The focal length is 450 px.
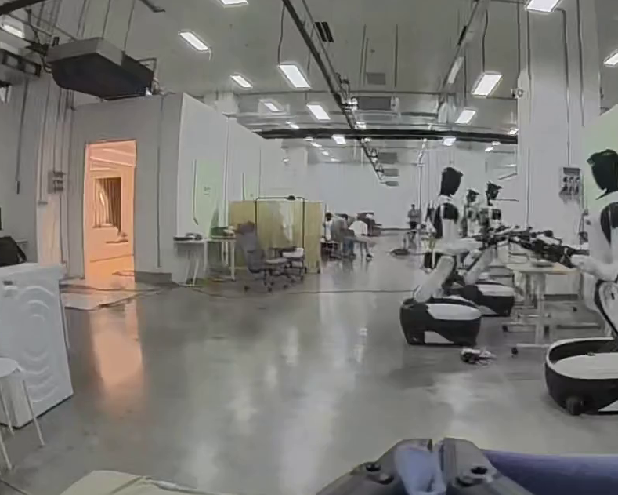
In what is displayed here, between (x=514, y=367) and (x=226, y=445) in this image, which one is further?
(x=514, y=367)

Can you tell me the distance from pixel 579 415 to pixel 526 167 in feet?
13.965

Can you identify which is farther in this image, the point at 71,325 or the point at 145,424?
the point at 71,325

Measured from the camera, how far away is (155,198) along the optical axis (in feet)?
23.936

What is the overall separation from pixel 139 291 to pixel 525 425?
6.112m

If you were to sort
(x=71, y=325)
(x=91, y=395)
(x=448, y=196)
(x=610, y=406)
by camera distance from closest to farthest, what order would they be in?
(x=610, y=406) → (x=91, y=395) → (x=448, y=196) → (x=71, y=325)

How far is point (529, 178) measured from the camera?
5483 mm

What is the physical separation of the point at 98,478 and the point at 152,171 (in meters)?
6.822

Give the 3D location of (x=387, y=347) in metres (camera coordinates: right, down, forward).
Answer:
(0.684, 0.908, 3.916)

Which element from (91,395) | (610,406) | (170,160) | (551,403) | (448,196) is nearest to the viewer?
(610,406)

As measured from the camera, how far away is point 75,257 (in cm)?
744.6

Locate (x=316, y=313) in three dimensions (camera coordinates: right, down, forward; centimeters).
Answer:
(8.2, 80.8, 550.1)

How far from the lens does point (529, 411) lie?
2320 millimetres

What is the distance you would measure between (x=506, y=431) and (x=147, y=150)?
692.1 centimetres

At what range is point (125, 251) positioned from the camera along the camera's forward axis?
7673 millimetres

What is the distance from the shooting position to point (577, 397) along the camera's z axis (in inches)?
82.90

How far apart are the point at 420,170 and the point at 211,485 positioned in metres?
6.990

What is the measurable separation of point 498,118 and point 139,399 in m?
7.397

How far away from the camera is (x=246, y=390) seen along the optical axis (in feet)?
10.095

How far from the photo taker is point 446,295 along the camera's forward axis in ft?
14.400

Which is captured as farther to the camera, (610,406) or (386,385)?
(386,385)

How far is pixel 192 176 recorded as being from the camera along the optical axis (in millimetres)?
7609

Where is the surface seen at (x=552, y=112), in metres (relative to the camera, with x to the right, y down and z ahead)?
(3.292, -1.935, 5.350)
